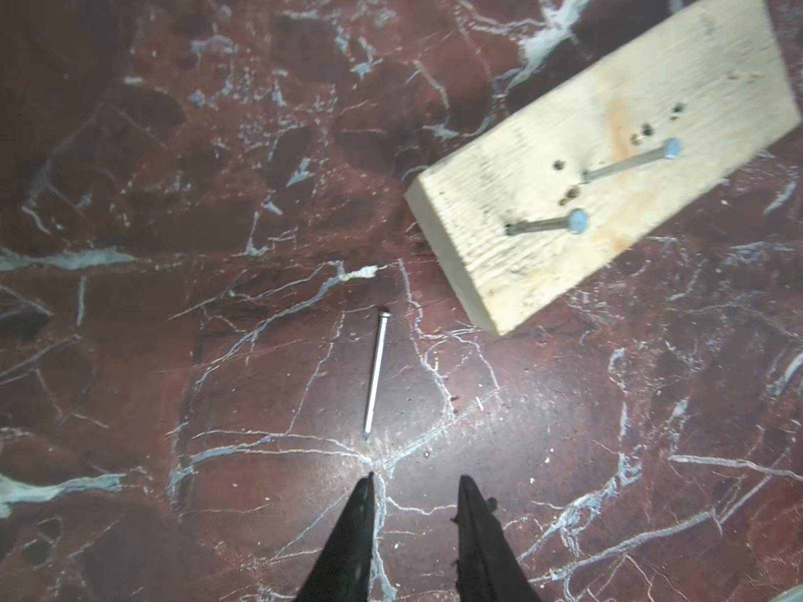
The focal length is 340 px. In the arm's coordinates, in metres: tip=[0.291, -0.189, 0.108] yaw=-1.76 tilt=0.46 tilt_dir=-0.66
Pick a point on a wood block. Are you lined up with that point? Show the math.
Wood block: at (704, 65)
Where the gripper would land: (376, 385)
Error right in the image: about 0.160 m
Error up in the image: about 0.154 m
Image right, in the arm's axes = (cos(yaw), sin(yaw)) = (cos(-1.76), sin(-1.76)) = (-0.188, -0.982)
Image up, in the arm's axes = (-sin(yaw), cos(yaw)) = (0.982, -0.188)
Move = error right * image right + error up * image up = 0.160 * (-0.188, -0.982) + 0.154 * (0.982, -0.188) = (0.121, -0.186) m
Goal = tip + move = (0.291, -0.189) + (0.121, -0.186) = (0.412, -0.375) m
Length of the move = sqrt(0.121^2 + (-0.186)^2) = 0.222 m
Lined up (within 0.02 m)? 0.222 >= 0.02, so no
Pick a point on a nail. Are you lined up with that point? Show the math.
Nail: at (671, 149)
Where the gripper would land: (376, 385)
Error right in the image: about 0.094 m
Error up in the image: about 0.097 m
Image right, in the arm's axes = (cos(yaw), sin(yaw)) = (cos(-1.76), sin(-1.76)) = (-0.188, -0.982)
Image up, in the arm's axes = (-sin(yaw), cos(yaw)) = (0.982, -0.188)
Move = error right * image right + error up * image up = 0.094 * (-0.188, -0.982) + 0.097 * (0.982, -0.188) = (0.078, -0.111) m
Goal = tip + move = (0.291, -0.189) + (0.078, -0.111) = (0.369, -0.300) m
Length of the move = sqrt(0.078^2 + (-0.111)^2) = 0.136 m
Lined up (within 0.02 m)? 0.136 >= 0.02, so no
